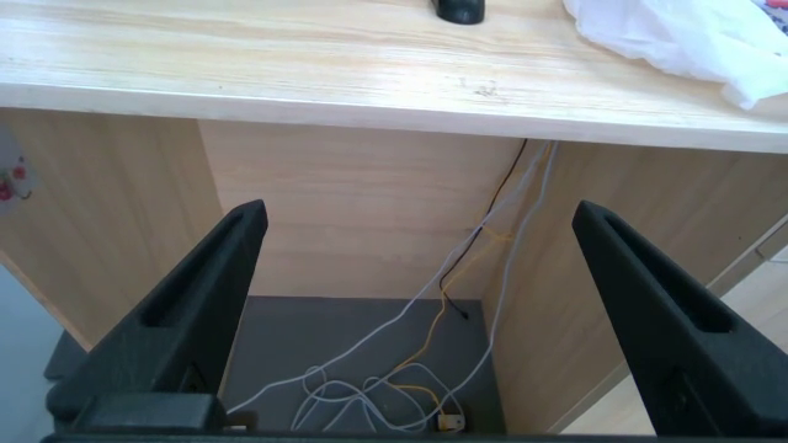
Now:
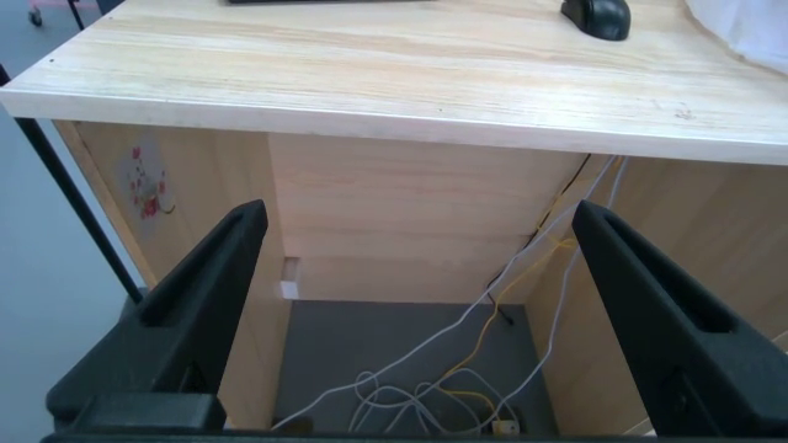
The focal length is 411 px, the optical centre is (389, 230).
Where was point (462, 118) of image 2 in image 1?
[257, 97]
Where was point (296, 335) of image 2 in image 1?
[247, 329]
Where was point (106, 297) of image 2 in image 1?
hidden
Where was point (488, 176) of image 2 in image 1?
[422, 169]
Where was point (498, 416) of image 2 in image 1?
[442, 410]
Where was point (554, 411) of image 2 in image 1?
[502, 406]
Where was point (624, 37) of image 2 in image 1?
[479, 21]
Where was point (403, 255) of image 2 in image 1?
[350, 249]
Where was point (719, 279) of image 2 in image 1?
hidden
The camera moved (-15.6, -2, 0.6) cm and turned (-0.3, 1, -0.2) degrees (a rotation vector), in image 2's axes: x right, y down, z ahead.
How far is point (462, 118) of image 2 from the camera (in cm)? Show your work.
In image 1: (257, 97)
Lens distortion: small
Corrected for the turn = (257, 97) rotated by (0.3, -1, 0.2) degrees = (249, 93)
Shift in x = 249 - 462 = -213 px
Pixels from centre = 249 - 389 = -140 px
Depth = (focal length * move right - pixels from centre * move ahead) / shift = (411 * (-15.6) - (-140) * 0.6) / (-213) = (-6411.6 - (-84)) / (-213) = -6327.6 / (-213) = 29.7 cm
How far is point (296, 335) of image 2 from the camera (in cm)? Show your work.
In image 1: (247, 329)
Lens distortion: small
Corrected for the turn = (247, 329) rotated by (0.3, -1, 0.2) degrees = (239, 327)
Shift in x = 239 - 296 = -57 px
Pixels from centre = 239 - 389 = -150 px
Depth = (focal length * move right - pixels from centre * move ahead) / shift = (411 * (-15.6) - (-150) * 0.6) / (-57) = (-6411.6 - (-90)) / (-57) = -6321.6 / (-57) = 110.9 cm
